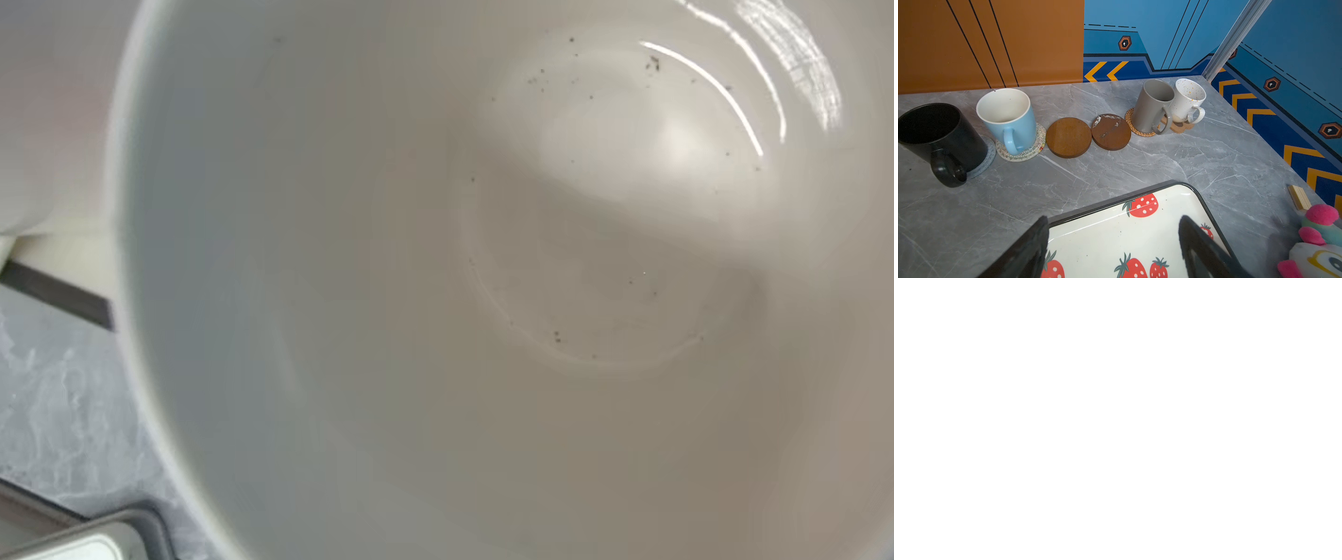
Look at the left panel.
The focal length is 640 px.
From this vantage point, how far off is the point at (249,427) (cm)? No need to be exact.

Depth: 8 cm.

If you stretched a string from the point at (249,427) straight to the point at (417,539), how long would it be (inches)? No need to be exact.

That's roughly 1 in.

